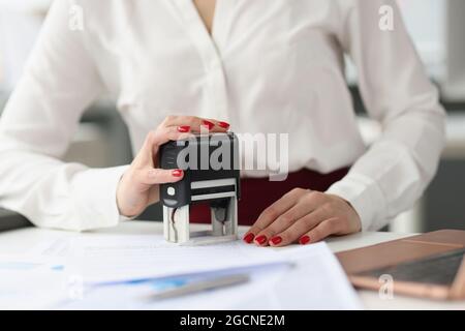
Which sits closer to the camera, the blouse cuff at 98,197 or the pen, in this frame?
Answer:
pen
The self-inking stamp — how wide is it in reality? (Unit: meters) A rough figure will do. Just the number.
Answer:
0.1
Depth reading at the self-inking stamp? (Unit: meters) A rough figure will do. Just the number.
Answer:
1.5
